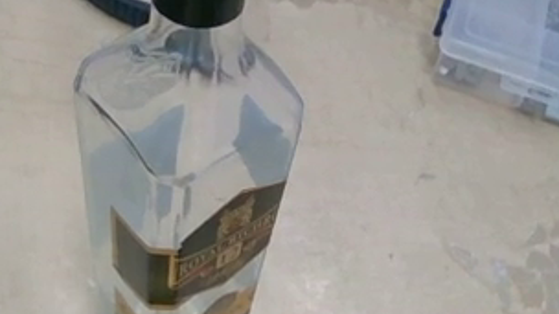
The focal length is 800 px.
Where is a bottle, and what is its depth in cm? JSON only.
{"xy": [184, 96], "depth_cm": 25.8}
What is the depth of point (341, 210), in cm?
49.7
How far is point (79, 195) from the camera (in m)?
0.476
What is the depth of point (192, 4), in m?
0.232
